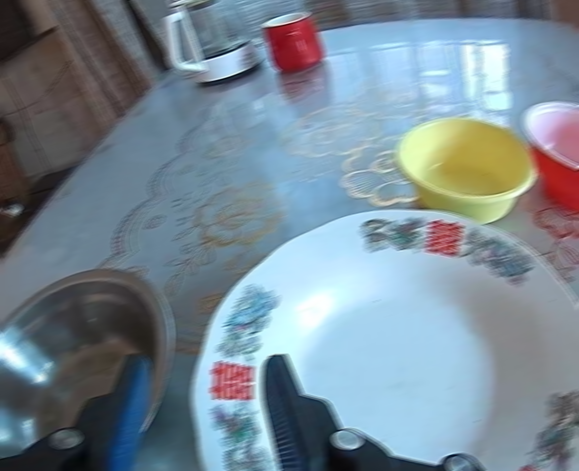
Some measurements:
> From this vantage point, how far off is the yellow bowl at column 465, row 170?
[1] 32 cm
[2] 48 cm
1
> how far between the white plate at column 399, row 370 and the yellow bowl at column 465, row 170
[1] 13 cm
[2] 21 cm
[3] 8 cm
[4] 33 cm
2
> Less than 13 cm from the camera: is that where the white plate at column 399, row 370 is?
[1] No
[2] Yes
1
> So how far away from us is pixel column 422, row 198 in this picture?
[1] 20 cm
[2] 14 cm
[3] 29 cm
3
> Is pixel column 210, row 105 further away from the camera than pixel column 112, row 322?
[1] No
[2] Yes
2
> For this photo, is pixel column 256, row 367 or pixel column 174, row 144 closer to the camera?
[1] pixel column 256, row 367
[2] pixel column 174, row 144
1
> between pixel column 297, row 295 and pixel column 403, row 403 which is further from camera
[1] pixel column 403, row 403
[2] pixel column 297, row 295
2
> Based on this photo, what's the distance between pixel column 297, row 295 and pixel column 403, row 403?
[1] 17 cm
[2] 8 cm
2
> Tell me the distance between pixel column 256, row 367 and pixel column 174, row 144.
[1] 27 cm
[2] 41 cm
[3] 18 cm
2
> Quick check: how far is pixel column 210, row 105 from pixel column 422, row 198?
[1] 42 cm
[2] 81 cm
1
